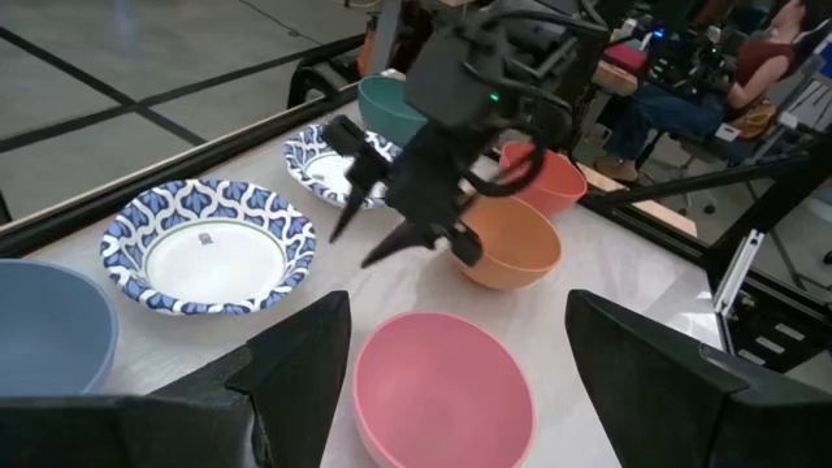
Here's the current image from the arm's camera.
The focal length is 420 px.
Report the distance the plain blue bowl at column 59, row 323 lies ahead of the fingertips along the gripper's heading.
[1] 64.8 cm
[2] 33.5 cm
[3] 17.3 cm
[3]
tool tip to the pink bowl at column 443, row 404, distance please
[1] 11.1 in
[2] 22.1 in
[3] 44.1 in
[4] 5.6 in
[1]
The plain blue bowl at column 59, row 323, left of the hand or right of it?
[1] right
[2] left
[2]
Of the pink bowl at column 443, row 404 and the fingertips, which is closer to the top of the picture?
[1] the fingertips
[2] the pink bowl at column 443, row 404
[1]
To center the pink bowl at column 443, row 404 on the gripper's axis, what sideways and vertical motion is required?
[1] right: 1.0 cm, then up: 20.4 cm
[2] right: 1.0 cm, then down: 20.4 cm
[2]
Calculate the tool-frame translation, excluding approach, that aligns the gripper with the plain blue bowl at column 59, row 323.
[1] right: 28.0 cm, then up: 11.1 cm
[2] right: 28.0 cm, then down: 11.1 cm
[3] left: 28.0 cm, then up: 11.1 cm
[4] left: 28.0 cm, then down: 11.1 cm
[4]
